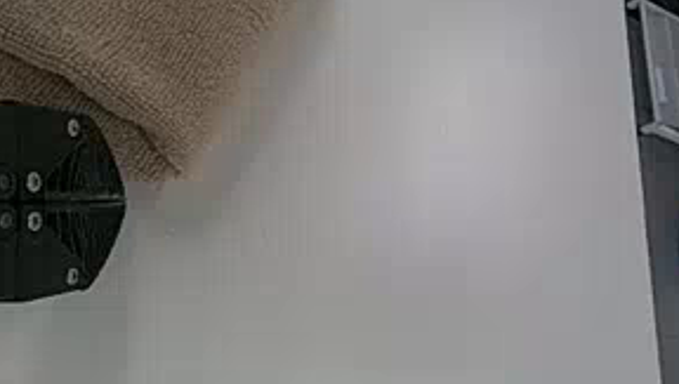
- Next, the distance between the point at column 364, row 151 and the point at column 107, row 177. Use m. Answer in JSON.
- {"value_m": 0.133}
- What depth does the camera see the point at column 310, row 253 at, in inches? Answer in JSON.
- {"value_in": 9.3}
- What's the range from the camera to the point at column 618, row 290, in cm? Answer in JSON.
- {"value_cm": 31.9}
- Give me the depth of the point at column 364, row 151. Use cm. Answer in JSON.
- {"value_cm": 26.8}
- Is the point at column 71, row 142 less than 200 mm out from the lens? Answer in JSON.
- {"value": true}
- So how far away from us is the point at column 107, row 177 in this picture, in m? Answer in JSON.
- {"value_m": 0.175}
